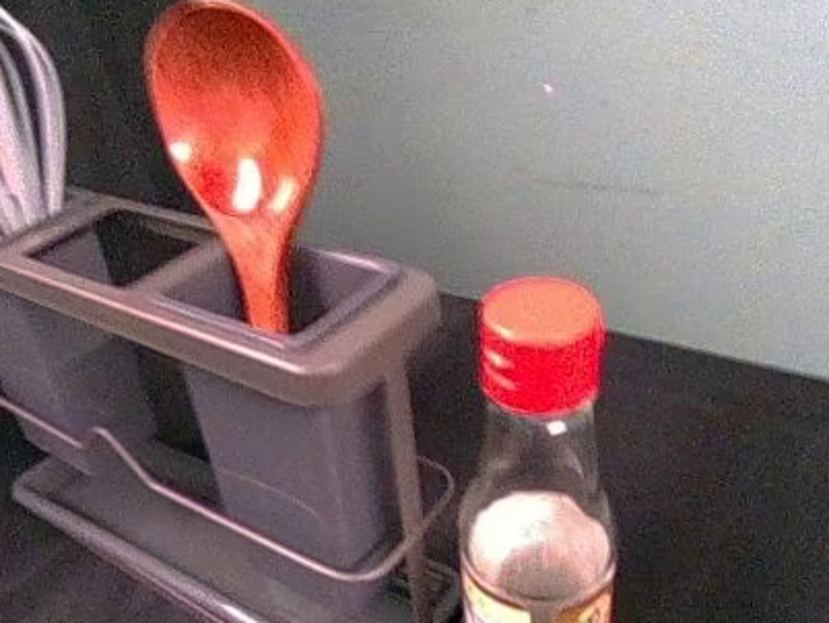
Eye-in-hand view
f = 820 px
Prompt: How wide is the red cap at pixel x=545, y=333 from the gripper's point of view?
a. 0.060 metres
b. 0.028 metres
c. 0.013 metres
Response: b

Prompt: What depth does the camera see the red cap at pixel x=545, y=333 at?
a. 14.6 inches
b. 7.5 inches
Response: b

